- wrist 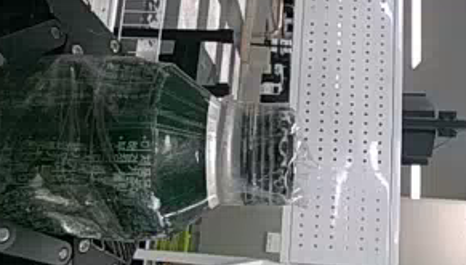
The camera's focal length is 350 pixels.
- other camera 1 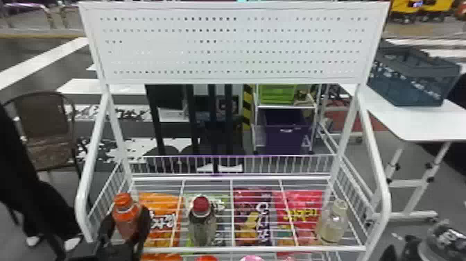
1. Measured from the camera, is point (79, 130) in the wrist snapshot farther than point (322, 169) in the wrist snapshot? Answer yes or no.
no
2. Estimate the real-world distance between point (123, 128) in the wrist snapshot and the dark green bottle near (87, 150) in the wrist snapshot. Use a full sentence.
Measured point to point, point (123, 128) in the wrist snapshot and the dark green bottle near (87, 150) in the wrist snapshot are 1.2cm apart.
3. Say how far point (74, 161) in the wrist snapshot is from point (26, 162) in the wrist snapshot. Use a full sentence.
Measured point to point, point (74, 161) in the wrist snapshot and point (26, 162) in the wrist snapshot are 1.5cm apart.
